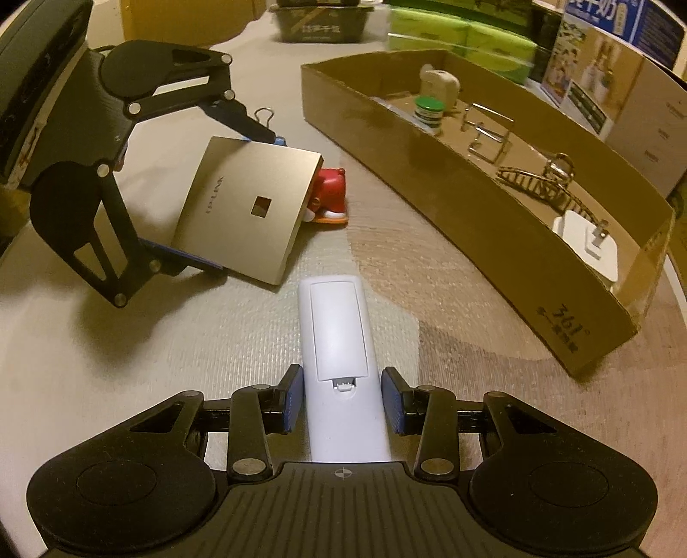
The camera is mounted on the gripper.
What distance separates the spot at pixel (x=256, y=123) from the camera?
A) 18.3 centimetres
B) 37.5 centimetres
A
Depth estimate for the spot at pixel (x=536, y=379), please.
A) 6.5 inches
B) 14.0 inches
A
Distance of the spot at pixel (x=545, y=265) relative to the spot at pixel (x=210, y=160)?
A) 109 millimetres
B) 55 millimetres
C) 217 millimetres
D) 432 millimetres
C
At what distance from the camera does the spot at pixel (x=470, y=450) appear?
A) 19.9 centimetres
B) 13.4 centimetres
B
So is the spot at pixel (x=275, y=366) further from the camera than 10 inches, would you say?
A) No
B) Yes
A
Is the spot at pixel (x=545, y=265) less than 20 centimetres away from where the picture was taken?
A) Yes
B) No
A
